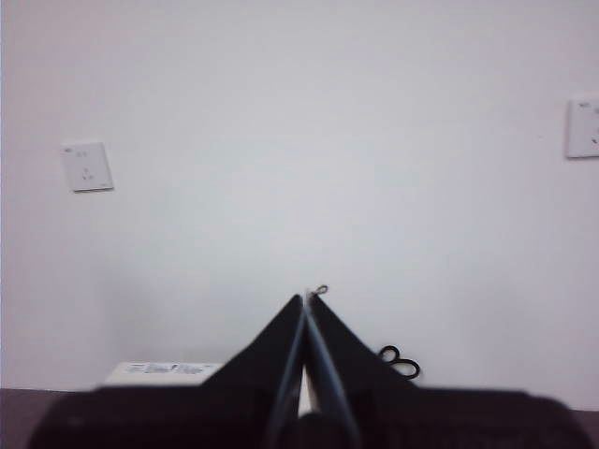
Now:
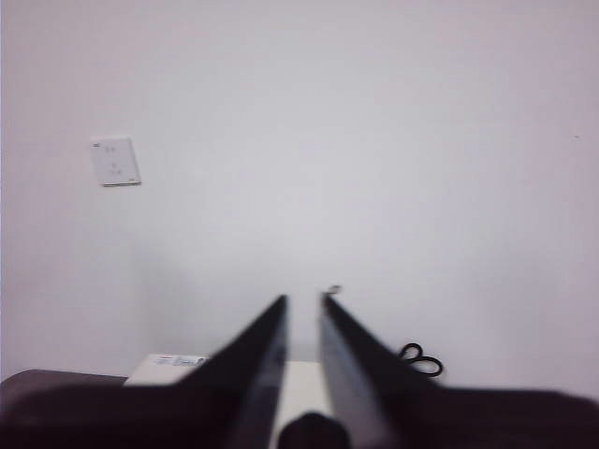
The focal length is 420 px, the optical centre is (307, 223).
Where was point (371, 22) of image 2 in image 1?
[342, 29]
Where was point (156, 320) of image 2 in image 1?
[128, 331]
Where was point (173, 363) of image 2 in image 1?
[145, 370]
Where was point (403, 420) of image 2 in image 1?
on the gripper
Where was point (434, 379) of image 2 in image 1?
[412, 381]
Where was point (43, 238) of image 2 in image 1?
[9, 247]
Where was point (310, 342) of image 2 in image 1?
hidden
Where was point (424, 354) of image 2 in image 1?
[401, 356]
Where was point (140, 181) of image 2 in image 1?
[112, 187]
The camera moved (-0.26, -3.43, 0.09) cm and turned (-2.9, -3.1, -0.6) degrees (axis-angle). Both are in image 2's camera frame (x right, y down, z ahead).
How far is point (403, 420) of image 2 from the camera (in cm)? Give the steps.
Match in image 1: it moves with the camera, so can't triangulate
Depth ≈ 6.1 cm
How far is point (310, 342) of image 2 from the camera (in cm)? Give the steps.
Match in image 1: hidden, so can't triangulate
Depth ≈ 86.8 cm
